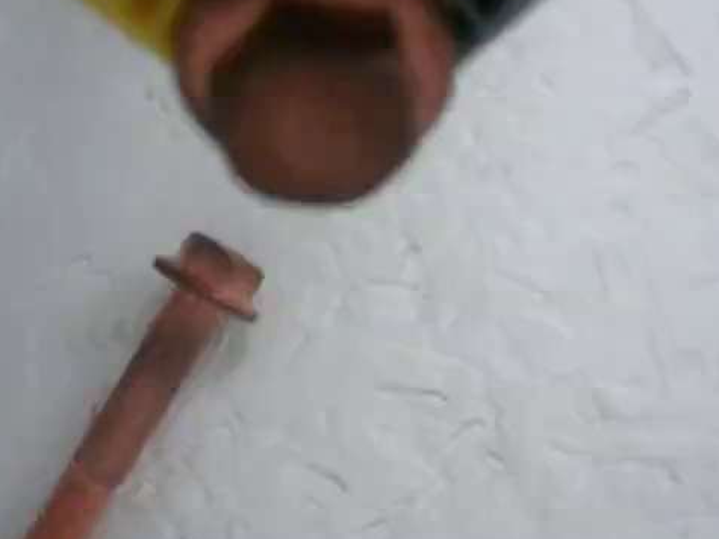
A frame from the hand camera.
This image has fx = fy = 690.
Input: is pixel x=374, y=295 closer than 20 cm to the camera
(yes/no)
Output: no
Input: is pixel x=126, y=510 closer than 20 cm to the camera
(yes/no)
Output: no
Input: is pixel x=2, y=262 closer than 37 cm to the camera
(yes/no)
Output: yes
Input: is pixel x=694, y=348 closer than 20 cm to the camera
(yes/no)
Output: no
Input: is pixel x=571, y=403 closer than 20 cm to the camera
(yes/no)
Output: no
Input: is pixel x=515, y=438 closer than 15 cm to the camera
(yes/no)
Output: no
